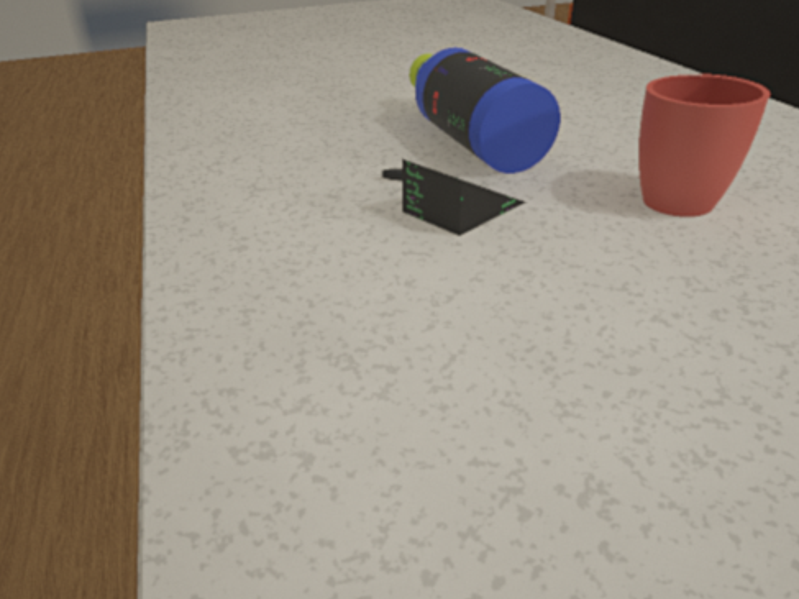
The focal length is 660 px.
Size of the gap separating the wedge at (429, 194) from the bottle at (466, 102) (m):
0.015
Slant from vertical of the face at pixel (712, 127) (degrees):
2
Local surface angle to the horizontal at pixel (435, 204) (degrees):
90
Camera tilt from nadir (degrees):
57
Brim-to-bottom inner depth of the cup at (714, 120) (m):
0.062
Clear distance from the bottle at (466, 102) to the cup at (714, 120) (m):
0.057
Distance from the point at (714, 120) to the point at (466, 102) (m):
0.153
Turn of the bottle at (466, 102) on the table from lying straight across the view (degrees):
69
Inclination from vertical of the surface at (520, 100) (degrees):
0
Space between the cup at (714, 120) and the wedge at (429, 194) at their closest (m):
0.065
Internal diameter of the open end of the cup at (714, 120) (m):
0.055
